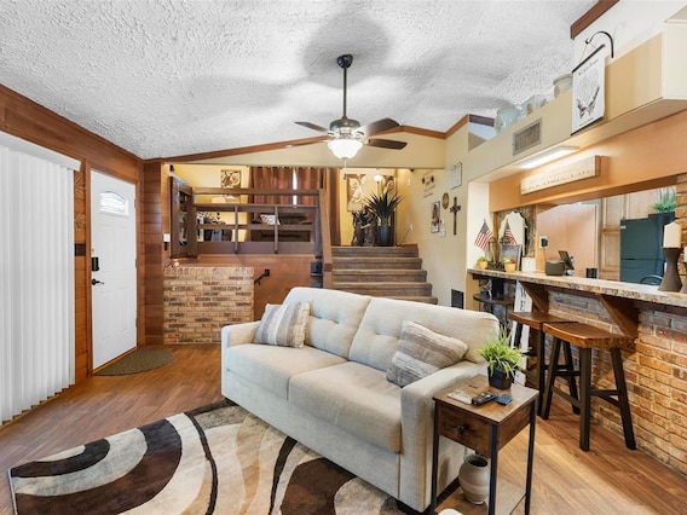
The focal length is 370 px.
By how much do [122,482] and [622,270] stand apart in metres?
5.18

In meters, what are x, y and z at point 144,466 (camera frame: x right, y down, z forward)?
(-1.15, 1.20, 2.11)

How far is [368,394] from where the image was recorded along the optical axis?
199cm

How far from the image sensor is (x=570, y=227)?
3896 mm

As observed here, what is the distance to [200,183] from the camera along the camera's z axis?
748 centimetres

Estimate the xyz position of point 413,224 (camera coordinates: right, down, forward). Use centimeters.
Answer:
(124, -59, 661)

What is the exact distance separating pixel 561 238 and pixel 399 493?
320 cm

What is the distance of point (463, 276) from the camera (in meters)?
4.52

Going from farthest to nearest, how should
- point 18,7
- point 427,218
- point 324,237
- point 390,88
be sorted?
1. point 427,218
2. point 324,237
3. point 390,88
4. point 18,7

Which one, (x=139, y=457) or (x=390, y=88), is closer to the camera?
(x=139, y=457)

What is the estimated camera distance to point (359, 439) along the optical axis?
1.94 m

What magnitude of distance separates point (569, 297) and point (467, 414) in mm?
2103

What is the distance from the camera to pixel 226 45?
2.47 meters

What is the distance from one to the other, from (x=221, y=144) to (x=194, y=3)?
2.67m

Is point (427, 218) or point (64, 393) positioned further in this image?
point (427, 218)

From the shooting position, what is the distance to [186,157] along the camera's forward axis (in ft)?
15.9

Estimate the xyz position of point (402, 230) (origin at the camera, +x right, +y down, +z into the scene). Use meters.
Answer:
(1.13, -0.53, 7.17)

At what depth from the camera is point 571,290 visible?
302 centimetres

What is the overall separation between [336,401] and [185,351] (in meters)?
3.13

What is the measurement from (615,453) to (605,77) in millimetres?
2340

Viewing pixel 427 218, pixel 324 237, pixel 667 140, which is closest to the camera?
pixel 667 140

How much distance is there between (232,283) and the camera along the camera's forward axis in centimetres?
488

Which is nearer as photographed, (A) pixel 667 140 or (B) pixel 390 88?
(A) pixel 667 140
